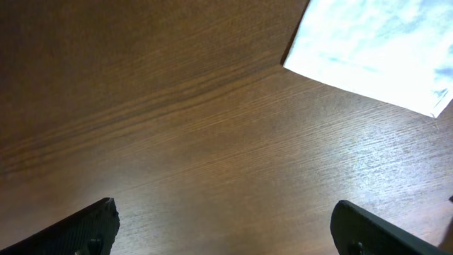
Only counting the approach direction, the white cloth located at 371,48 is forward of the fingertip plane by 17.1 cm.
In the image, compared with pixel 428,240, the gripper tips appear higher.
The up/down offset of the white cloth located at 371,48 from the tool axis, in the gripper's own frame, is 4.8 cm up.
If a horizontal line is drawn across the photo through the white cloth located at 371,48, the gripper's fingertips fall below it.
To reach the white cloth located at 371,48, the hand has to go right.
